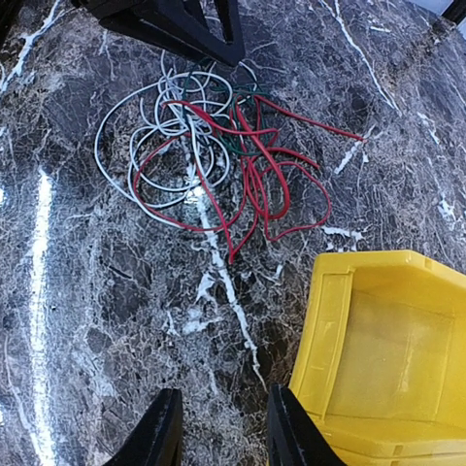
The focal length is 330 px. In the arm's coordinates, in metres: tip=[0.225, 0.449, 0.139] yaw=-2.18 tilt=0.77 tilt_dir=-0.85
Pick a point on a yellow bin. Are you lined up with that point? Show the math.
Yellow bin: at (406, 368)
Where the gripper would land if lowered straight down: (184, 364)
Gap right in the image ≈ 0.182 m
Gap up in the image ≈ -0.019 m
Image right, in the arm's axes = (cos(yaw), sin(yaw)) = (cos(-2.18), sin(-2.18)) = (-0.572, -0.820)
Image up, in the arm's axes = (-sin(yaw), cos(yaw)) = (0.820, -0.572)
Move = gap right * image right + gap up * image up = 0.182 * (-0.572, -0.820) + (-0.019) * (0.820, -0.572) = (-0.120, -0.138) m
Goal = tip + move = (0.225, 0.449) + (-0.120, -0.138) = (0.105, 0.311) m
Distance to move = sqrt((-0.120)^2 + (-0.138)^2) = 0.183 m
Lined up (within 0.02 m)? 0.183 >= 0.02, so no
